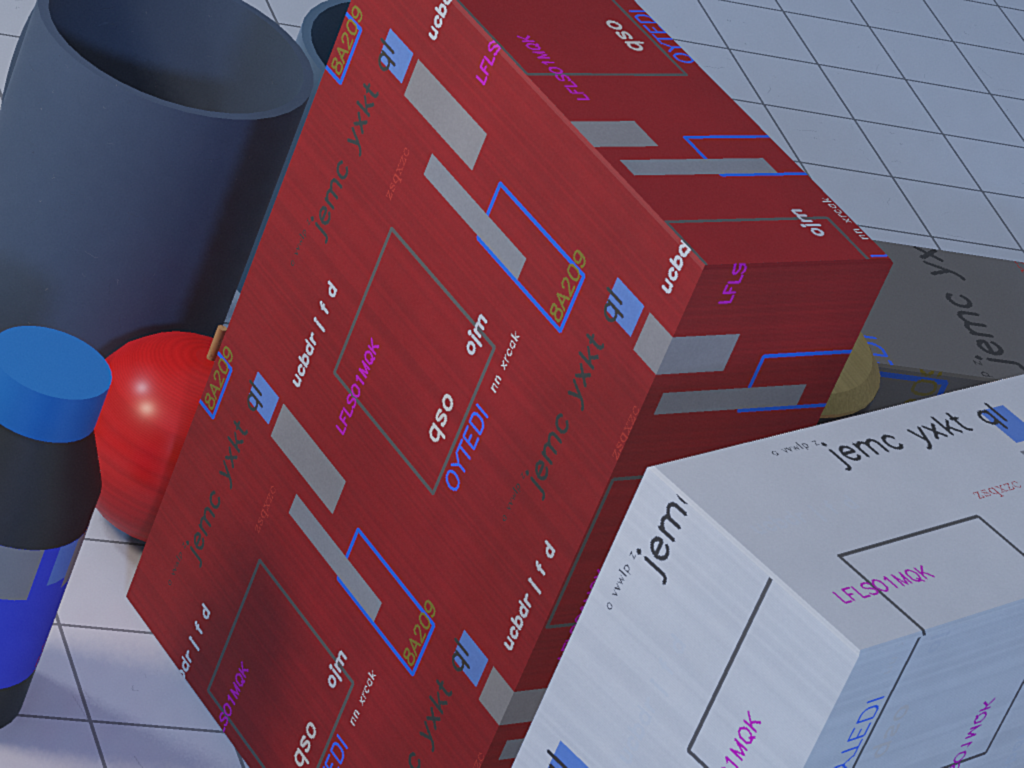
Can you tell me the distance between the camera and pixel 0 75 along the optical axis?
50.35 inches

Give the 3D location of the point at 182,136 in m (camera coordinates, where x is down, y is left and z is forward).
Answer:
(-0.066, 0.088, 1.065)

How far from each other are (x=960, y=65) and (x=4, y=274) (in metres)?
0.564

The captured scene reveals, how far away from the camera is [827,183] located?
4.681 feet

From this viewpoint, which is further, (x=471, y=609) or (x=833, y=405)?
(x=833, y=405)

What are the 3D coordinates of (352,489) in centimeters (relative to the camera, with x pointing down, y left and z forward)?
(2.6, 3.9, 98.1)

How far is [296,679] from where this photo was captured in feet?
3.294

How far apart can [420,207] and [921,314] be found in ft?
0.970

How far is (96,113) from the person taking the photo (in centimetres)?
106.5

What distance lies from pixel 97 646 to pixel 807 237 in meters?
0.248

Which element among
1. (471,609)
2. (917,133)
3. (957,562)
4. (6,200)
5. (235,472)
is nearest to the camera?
(957,562)

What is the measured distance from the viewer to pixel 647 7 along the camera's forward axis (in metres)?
1.497

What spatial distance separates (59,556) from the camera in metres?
0.972

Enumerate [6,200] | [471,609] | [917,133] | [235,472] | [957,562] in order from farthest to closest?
[917,133] > [6,200] > [235,472] > [471,609] > [957,562]

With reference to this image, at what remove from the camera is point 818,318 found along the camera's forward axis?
907mm

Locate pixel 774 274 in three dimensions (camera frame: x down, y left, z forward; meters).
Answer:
(-0.025, -0.059, 0.888)

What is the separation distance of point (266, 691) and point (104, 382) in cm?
10.2

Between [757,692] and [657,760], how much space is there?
0.107ft

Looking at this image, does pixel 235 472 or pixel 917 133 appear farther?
pixel 917 133

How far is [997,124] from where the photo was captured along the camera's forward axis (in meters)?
1.521

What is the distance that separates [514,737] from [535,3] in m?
0.176

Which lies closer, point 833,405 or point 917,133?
point 833,405

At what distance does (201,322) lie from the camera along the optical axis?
1.112m
